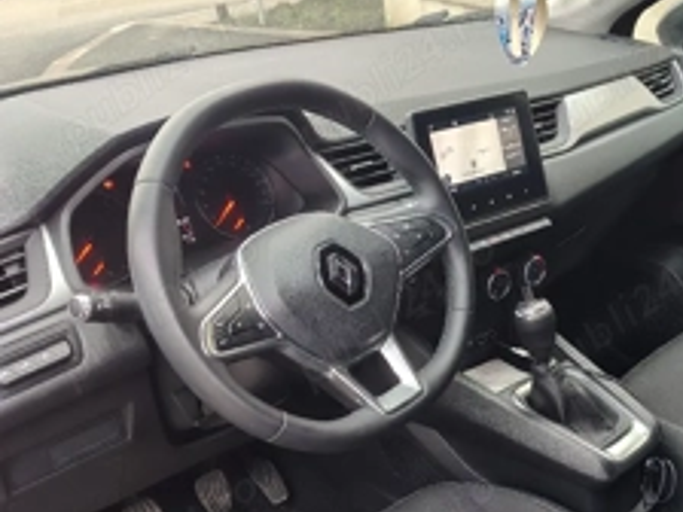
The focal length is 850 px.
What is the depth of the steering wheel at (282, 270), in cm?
83.0
